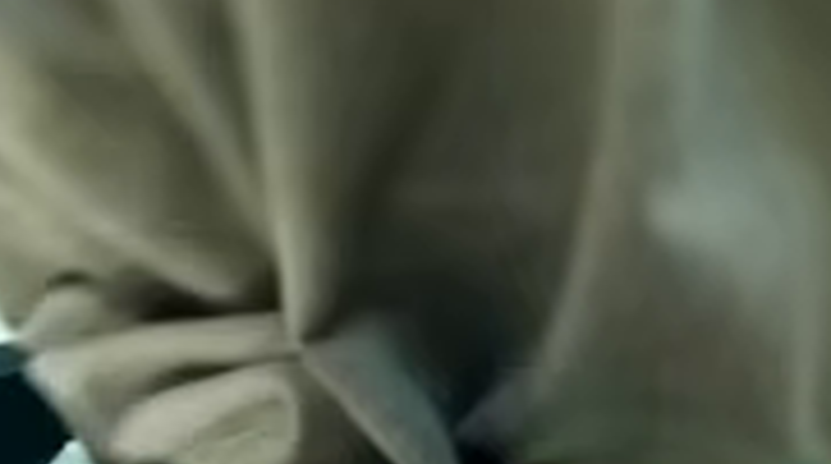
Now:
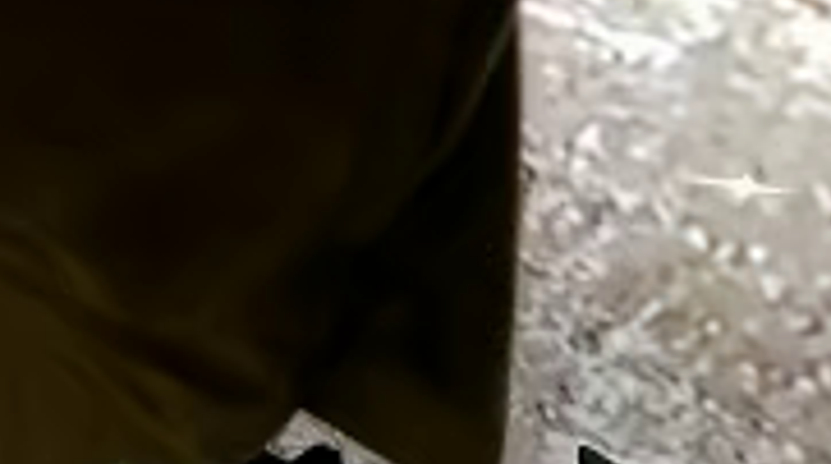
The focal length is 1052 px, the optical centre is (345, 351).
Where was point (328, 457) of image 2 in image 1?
on the gripper
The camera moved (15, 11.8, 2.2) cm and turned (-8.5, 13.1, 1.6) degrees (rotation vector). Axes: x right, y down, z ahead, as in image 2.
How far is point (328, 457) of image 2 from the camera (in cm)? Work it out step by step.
In image 1: it moves with the camera, so can't triangulate
Depth ≈ 15.8 cm
